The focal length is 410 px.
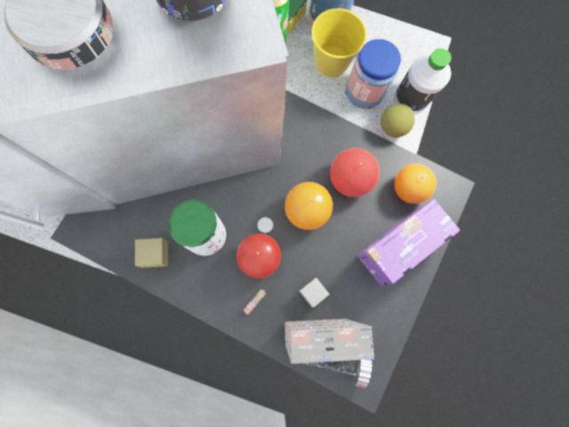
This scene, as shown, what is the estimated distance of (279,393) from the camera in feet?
4.31

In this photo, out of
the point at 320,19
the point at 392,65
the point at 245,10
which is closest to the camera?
the point at 245,10

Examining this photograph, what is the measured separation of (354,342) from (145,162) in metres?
0.35

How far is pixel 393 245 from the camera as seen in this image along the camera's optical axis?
0.60 m

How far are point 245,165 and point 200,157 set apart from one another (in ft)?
0.32

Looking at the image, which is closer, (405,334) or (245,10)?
(245,10)

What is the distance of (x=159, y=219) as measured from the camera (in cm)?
67.3

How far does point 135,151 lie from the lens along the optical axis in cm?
49.8

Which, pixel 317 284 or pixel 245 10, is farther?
pixel 317 284

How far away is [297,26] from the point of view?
29.71 inches

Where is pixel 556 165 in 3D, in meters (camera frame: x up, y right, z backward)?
(0.176, 1.005, -1.505)

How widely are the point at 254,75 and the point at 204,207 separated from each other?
0.22 m

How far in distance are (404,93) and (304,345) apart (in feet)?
1.48

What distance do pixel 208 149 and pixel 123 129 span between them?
0.440 ft

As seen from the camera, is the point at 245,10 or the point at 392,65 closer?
the point at 245,10

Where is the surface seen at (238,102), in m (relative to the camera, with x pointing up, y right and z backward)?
(0.122, -0.050, -0.447)

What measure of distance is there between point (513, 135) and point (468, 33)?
44.6cm

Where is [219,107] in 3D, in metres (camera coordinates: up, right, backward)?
(0.116, -0.072, -0.445)

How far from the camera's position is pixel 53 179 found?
498 mm

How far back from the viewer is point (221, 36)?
396 mm

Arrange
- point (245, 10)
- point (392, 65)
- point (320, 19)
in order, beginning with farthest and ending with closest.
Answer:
1. point (320, 19)
2. point (392, 65)
3. point (245, 10)

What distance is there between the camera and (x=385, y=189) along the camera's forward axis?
2.288ft

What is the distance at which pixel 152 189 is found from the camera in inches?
25.69
